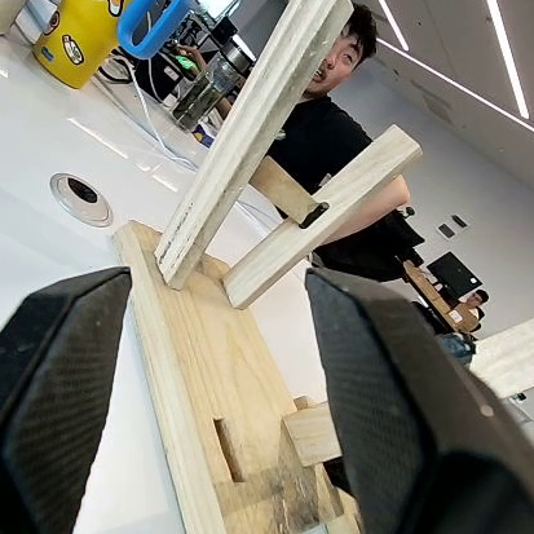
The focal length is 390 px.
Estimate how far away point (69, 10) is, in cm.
43.7
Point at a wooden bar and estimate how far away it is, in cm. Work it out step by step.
Pixel: (316, 16)
Endpoints: (227, 119), (271, 144)
Apparent size = √((271 − 227)² + (144 − 119)²) = 51 px
Actual size ≈ 3.2 cm
Depth = focal length × actual size / apparent size = 390 × 3.2 / 51 = 24.5 cm
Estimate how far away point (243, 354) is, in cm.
29.1
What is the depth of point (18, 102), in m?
0.36
